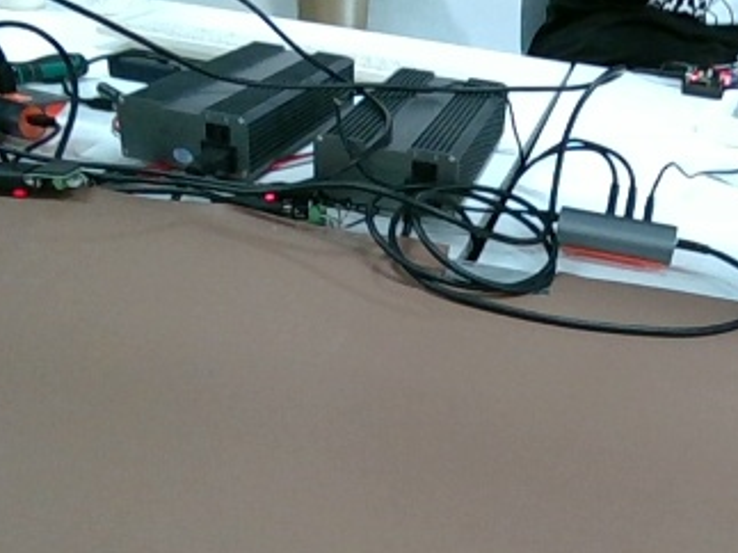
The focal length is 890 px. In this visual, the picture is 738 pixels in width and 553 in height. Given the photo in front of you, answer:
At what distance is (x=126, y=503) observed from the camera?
0.428 m

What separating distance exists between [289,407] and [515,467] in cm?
13.0

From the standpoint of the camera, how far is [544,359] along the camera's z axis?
54.5 cm

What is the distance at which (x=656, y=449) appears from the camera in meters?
0.467

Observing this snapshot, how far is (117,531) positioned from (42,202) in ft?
1.259

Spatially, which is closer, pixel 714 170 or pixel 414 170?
pixel 414 170

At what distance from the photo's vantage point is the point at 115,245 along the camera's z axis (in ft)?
2.200

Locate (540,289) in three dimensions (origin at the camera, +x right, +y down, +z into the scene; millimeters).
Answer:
(123, 9, 629)

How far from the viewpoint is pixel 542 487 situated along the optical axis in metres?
0.437

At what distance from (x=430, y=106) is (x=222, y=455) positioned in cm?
46.6

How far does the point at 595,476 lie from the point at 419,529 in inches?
4.00

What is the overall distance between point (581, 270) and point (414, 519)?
0.317 m

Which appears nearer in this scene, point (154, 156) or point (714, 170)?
point (154, 156)

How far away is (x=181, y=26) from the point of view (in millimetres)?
1248

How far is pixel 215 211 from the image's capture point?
0.729 meters

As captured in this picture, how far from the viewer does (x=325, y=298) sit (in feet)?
2.003

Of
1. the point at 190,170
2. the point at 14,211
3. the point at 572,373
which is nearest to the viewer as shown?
the point at 572,373

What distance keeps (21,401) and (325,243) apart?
0.832 ft

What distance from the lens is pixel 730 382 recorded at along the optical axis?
20.73 inches

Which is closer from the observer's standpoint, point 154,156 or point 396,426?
point 396,426

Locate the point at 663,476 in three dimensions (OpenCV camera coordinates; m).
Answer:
(0.156, 0.106, 0.446)

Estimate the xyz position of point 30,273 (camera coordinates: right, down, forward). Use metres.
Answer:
(-0.219, 0.000, 0.629)

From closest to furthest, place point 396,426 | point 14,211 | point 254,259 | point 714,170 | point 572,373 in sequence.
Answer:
1. point 396,426
2. point 572,373
3. point 254,259
4. point 14,211
5. point 714,170
